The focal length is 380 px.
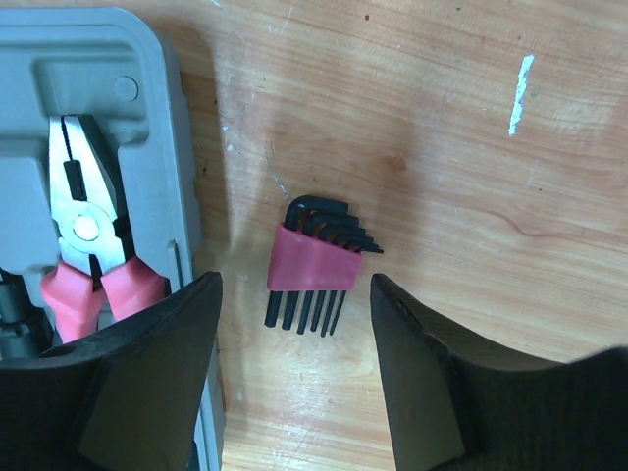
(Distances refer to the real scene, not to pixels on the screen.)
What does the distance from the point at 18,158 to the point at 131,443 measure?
10.8cm

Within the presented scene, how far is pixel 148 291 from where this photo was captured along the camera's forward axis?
142mm

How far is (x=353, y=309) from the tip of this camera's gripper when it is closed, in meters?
0.033

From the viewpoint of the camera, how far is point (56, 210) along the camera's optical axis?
0.133 m

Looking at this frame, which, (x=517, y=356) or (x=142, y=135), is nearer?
(x=517, y=356)

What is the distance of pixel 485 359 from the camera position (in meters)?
0.069

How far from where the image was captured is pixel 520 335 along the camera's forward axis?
16.7cm

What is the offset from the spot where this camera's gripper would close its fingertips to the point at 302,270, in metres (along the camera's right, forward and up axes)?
(0.003, 0.004, 0.005)

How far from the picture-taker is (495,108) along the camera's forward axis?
0.436 ft

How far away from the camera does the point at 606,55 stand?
125 mm

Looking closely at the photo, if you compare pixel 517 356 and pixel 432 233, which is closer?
pixel 517 356

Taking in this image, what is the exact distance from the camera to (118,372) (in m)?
0.069

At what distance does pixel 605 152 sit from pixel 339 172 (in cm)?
9.6

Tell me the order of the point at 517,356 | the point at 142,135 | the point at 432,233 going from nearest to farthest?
the point at 517,356
the point at 142,135
the point at 432,233

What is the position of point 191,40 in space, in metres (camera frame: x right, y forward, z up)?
(-0.041, 0.129, 0.066)

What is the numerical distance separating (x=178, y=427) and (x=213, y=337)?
0.128 feet

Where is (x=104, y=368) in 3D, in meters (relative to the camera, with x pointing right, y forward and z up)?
(-0.036, 0.065, -0.023)

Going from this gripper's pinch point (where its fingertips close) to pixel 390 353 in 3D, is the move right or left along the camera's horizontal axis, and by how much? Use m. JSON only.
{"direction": "right", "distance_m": 0.030}

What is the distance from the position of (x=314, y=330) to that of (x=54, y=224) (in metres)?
0.109

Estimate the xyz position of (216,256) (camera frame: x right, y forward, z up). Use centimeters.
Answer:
(-4.0, 16.0, -1.0)

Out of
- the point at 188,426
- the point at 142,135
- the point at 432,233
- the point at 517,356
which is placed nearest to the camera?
the point at 517,356

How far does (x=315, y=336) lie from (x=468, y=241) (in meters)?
0.077

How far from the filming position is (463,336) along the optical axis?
86mm

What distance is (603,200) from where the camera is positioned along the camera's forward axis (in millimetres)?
143

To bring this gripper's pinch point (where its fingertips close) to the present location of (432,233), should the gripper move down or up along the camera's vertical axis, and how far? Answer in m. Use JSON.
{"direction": "up", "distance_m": 0.019}

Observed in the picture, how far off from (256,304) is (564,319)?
134 millimetres

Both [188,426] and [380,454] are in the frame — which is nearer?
[188,426]
